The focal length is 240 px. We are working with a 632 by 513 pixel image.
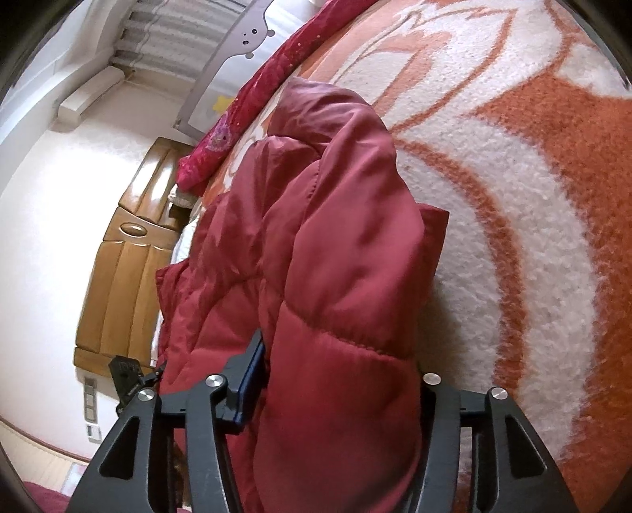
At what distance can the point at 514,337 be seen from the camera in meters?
0.082

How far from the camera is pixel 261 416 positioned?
0.264 ft

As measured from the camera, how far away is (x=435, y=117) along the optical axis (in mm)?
160

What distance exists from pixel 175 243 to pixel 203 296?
1.392 meters

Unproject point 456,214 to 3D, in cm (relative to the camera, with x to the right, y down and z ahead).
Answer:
(8.1, -3.4, 12.7)

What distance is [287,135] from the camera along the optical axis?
12.1 centimetres

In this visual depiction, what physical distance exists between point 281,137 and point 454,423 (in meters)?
0.151

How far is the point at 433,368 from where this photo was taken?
0.110 metres

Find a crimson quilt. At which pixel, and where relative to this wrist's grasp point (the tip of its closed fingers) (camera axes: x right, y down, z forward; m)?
[253, 103], offset (-0.288, -0.752, 0.698)

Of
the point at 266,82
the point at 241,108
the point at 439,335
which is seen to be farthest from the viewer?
the point at 241,108

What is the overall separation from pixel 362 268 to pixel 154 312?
138.4 cm

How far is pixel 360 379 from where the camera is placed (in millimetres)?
64

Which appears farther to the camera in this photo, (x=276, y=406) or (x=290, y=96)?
(x=290, y=96)

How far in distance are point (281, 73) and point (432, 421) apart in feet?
3.510

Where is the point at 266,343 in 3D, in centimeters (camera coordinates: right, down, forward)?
(-2.2, 3.0, 9.5)

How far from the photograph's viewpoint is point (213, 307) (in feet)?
0.477

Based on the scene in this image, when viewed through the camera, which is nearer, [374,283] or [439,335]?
[374,283]

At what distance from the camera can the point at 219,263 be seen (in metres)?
0.143
